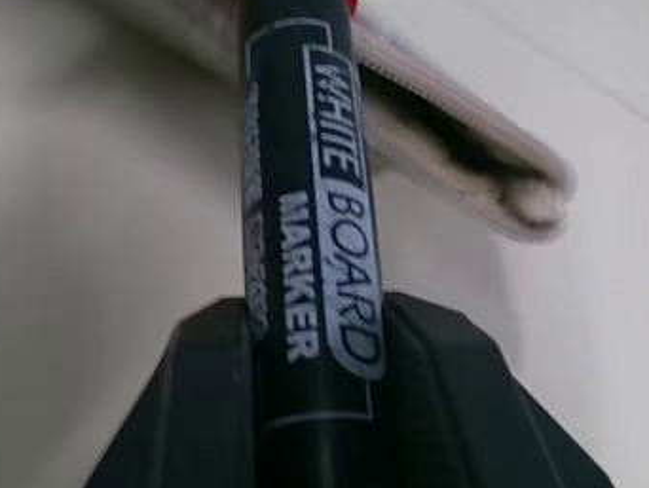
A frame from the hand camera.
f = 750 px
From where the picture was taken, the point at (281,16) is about 11.7 centimetres away.
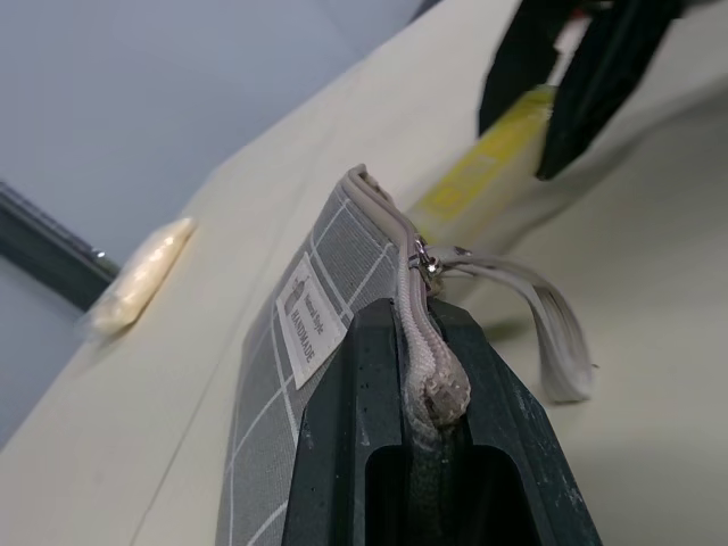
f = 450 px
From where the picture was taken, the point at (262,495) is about 14.4 centimetres away.
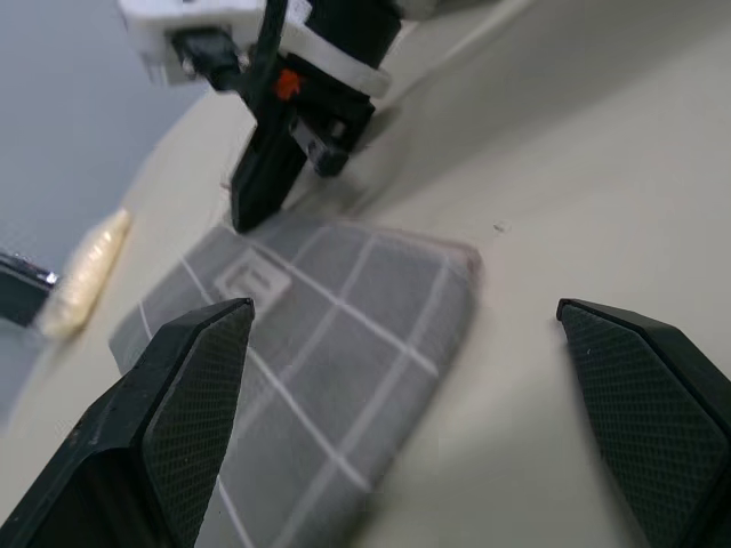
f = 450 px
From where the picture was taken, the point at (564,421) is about 9.8 centimetres away.
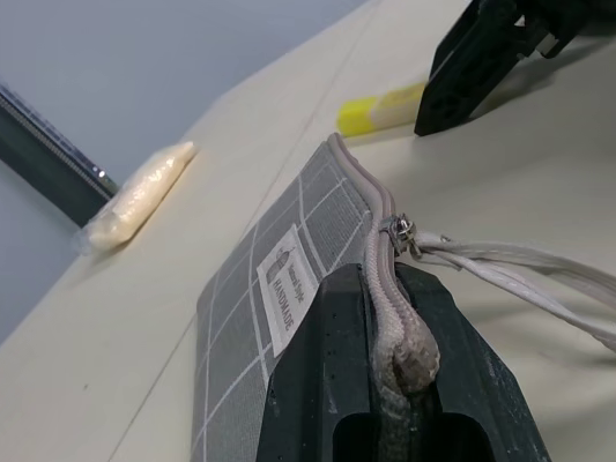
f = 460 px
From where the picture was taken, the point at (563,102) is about 20.8 centimetres away.
